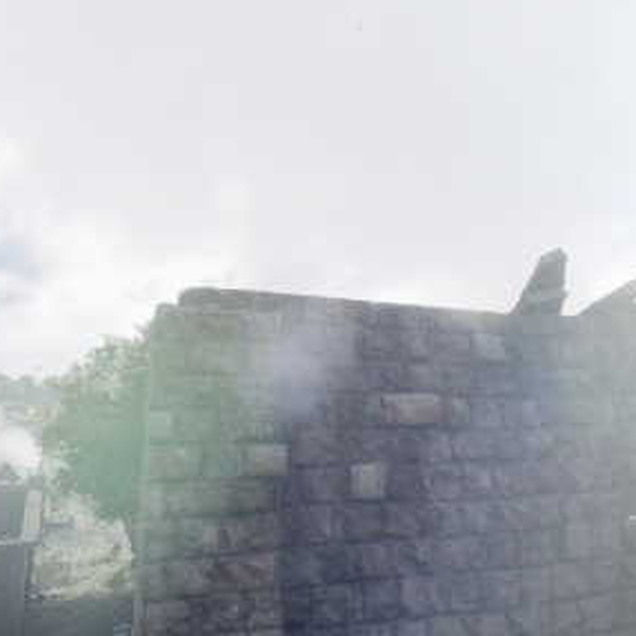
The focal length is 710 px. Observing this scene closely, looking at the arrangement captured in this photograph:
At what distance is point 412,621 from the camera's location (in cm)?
771

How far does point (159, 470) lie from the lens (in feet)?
23.6

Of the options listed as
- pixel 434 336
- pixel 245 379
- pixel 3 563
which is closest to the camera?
pixel 245 379

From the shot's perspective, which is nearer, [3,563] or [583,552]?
[583,552]

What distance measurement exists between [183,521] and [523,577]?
4057 mm

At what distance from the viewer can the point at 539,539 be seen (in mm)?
8445

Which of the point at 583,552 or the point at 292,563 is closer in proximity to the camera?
the point at 292,563

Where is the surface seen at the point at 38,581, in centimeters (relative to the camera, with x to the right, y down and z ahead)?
(-1271, 1241, 3497)

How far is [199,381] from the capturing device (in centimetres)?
755

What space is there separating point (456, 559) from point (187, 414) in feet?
11.5

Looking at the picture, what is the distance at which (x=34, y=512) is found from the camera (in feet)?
159

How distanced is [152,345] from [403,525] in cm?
343

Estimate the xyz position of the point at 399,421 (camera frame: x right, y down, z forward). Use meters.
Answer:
(1.01, 1.25, 8.33)

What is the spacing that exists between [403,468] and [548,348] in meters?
2.78

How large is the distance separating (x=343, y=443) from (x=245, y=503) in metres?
1.39

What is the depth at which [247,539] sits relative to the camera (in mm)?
7217

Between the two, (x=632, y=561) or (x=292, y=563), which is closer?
(x=292, y=563)

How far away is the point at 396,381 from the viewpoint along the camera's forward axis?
8612 millimetres

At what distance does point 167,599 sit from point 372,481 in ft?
7.96

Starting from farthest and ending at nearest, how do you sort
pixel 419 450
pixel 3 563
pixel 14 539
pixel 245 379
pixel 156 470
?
pixel 14 539
pixel 3 563
pixel 419 450
pixel 245 379
pixel 156 470

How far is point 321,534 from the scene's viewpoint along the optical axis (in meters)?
7.75

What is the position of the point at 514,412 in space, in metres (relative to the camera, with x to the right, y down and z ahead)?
(2.58, 1.25, 8.94)

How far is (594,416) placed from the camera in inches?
365
